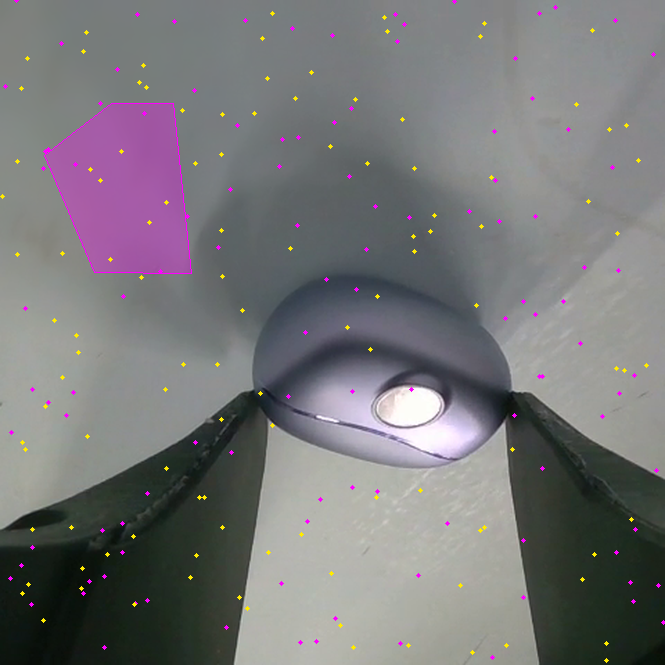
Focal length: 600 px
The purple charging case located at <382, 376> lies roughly 0.017m from the fingertips.
